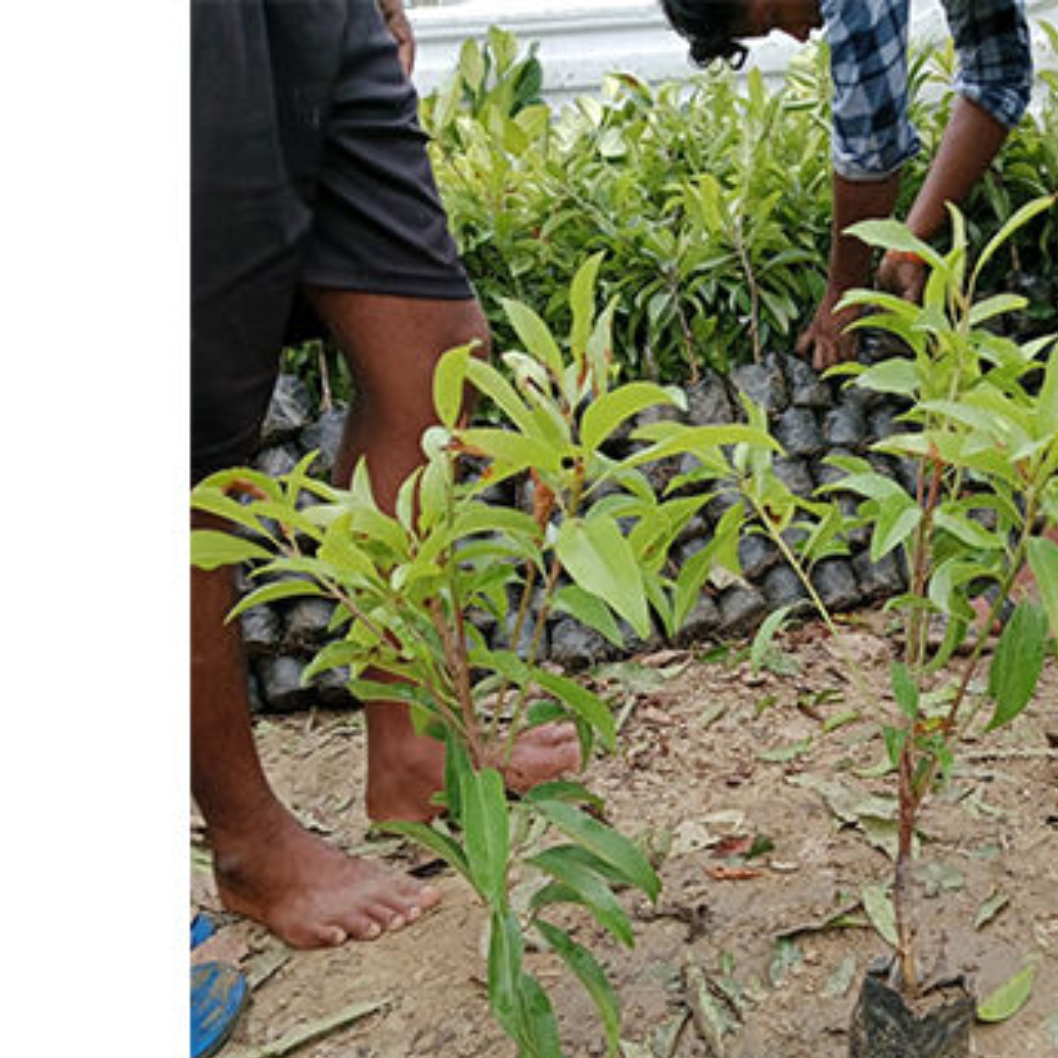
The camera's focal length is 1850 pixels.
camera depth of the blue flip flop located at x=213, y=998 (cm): 190.0
